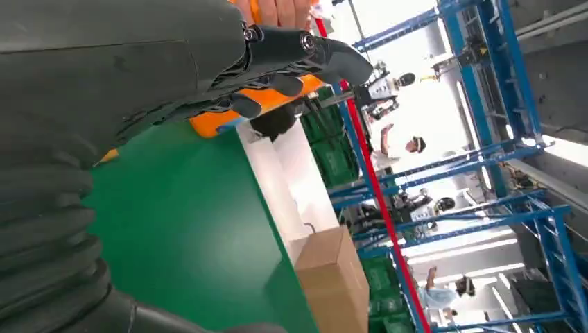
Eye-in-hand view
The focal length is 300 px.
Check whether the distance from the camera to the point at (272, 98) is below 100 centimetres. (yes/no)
Yes.
